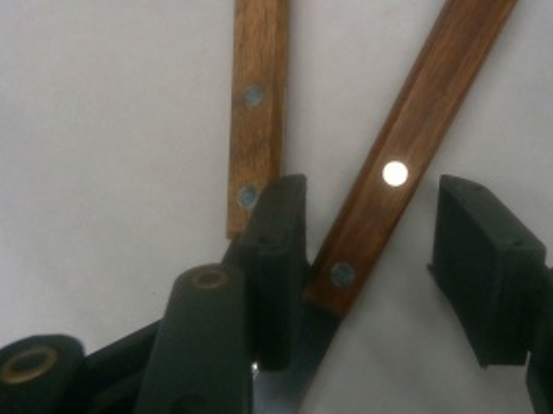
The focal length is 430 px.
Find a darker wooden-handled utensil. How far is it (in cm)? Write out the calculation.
Position in the image: (414, 128)
Opposite edges: (360, 174), (409, 199)
Span in the image = √((409 - 360)² + (199 - 174)²) = 55 px
True span ≈ 1.3 cm
Depth = focal length × true span / span in the image = 430 × 1.3 / 55 = 10.2 cm
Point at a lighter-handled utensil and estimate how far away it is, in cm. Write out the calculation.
Position in the image: (255, 81)
Opposite edges: (233, 90), (284, 92)
Span in the image = √((284 - 233)² + (92 - 90)²) = 51 px
True span ≈ 1.4 cm
Depth = focal length × true span / span in the image = 430 × 1.4 / 51 = 11.8 cm
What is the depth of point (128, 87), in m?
0.134
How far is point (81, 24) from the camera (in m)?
0.140
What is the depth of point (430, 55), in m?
0.106
